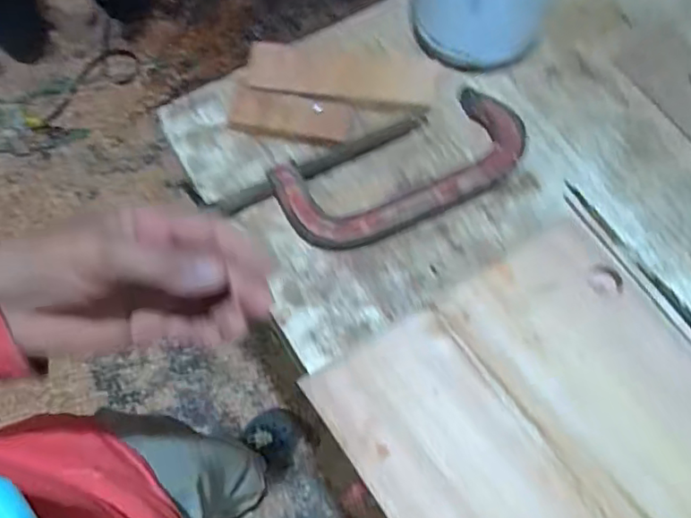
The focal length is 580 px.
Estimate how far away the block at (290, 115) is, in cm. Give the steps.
Edge pixels: (229, 106), (351, 129)
Actual size ≈ 14.5 cm
Apparent size = √((351 - 229)² + (129 - 106)²) = 124 px
Depth = focal length · actual size / apparent size = 580 · 14.5 / 124 = 67.8 cm
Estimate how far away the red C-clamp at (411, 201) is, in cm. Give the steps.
Edge pixels: (222, 213), (498, 99)
Actual size ≈ 33.4 cm
Apparent size = √((498 - 222)² + (213 - 99)²) = 299 px
Depth = focal length · actual size / apparent size = 580 · 33.4 / 299 = 64.8 cm
